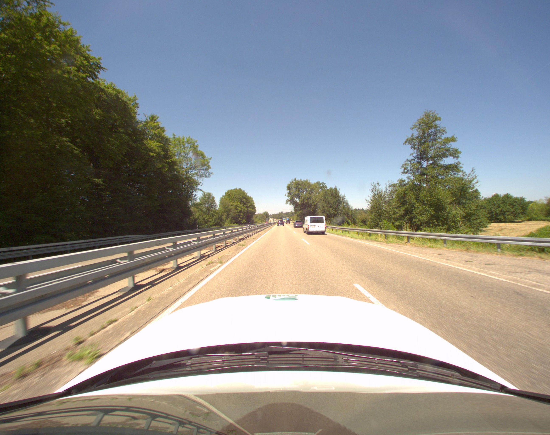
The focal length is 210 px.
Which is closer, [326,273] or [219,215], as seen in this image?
[326,273]

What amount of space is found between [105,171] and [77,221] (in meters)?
6.34

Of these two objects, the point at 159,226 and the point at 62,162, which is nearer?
the point at 62,162

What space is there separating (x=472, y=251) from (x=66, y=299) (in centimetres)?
1340

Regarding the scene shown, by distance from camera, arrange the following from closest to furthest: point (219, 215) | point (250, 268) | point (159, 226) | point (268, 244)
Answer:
point (250, 268) → point (268, 244) → point (159, 226) → point (219, 215)

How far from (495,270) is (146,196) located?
28.5 meters

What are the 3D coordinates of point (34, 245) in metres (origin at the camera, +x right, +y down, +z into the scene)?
(-14.86, 1.76, 12.51)

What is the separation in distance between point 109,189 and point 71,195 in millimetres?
4793

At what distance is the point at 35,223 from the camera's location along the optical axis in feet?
42.4

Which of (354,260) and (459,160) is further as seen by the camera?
(459,160)

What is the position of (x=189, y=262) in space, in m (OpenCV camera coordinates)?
(-3.56, 1.82, 8.16)

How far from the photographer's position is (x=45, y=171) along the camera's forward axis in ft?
45.7

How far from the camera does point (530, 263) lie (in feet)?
22.5

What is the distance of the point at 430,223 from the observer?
64.8ft

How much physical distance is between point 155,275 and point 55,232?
13.1 meters

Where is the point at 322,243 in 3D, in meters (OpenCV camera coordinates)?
(2.90, 1.78, 13.69)

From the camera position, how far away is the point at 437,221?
17.7 m

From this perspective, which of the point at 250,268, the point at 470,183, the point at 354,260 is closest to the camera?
the point at 250,268

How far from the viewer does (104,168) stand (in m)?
20.8

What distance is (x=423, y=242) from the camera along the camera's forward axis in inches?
551

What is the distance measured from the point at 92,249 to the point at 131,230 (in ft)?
11.3

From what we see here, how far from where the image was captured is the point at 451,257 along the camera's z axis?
26.7ft

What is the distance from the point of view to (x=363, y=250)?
33.2ft
